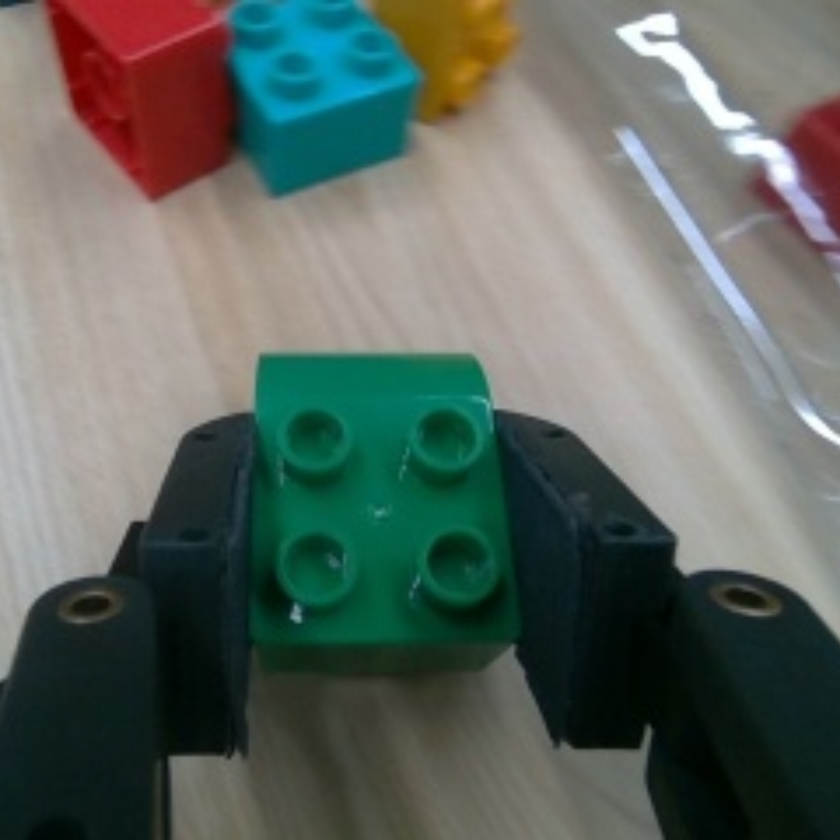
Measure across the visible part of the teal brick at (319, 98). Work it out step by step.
Real span ~ 3.4 cm
Opposite edges: (239, 98), (414, 98)
Span in the image = 414 - 239 = 175 px
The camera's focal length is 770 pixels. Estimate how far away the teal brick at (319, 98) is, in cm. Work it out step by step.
Depth = focal length * real span / span in the image = 770 * 3.4 / 175 = 15.0 cm
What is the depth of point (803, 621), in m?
0.063
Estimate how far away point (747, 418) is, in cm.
13.5
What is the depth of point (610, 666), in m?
0.072
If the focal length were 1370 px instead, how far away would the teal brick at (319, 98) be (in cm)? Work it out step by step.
Depth = focal length * real span / span in the image = 1370 * 3.4 / 175 = 26.6 cm
